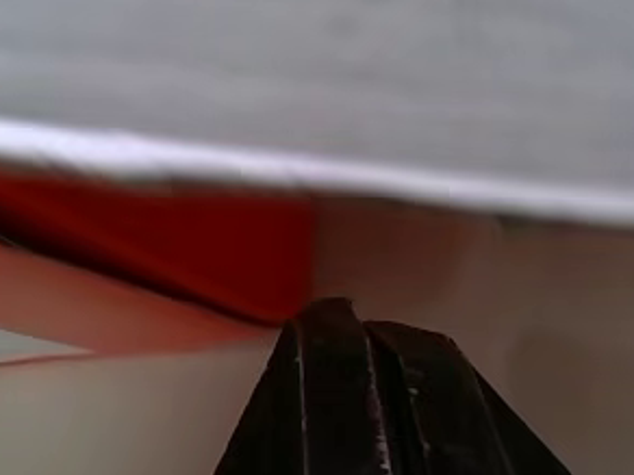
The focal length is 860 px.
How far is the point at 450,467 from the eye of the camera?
0.216ft

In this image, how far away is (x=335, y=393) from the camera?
0.232ft

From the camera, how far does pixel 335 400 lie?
0.230 ft

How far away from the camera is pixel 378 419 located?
0.225 feet

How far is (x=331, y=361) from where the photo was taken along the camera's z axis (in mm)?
74

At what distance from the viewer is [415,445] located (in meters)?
0.07

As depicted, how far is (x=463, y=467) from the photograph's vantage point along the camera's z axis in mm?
66
